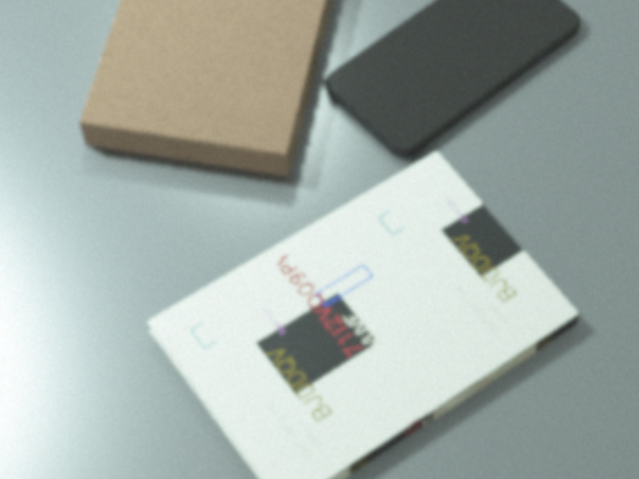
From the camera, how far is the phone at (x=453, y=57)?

904 millimeters

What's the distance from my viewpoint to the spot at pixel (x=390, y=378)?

794 millimeters

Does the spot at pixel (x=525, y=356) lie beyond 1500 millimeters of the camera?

no

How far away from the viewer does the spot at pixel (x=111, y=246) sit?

854 millimeters

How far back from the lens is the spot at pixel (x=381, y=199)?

851 millimeters

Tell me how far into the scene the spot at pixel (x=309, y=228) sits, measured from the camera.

843 millimeters

